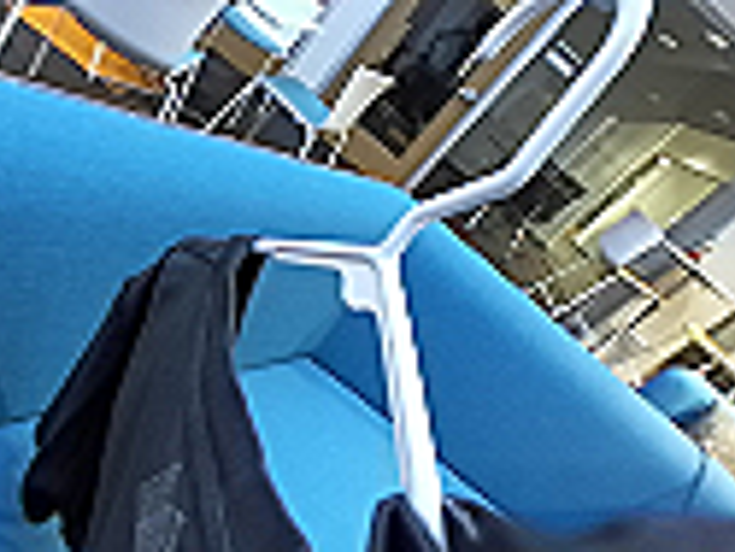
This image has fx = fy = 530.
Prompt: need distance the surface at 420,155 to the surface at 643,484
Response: 2996mm

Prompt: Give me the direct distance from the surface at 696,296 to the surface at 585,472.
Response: 2631mm

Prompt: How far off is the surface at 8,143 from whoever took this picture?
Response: 369mm

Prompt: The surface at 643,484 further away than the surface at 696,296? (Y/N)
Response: N

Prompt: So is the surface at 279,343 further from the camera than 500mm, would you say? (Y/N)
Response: Y

